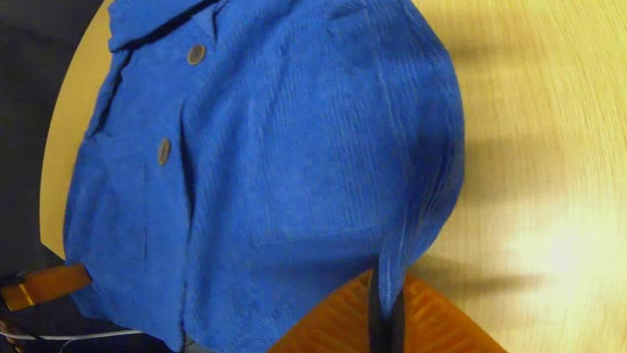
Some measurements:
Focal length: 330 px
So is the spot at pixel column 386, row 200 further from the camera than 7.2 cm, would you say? yes
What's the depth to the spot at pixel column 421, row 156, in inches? 6.6
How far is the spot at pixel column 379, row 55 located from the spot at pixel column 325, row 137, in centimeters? 6.8
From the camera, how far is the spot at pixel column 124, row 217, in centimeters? 26.3
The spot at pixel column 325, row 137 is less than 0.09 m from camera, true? no
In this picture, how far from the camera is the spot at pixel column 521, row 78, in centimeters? 15.3
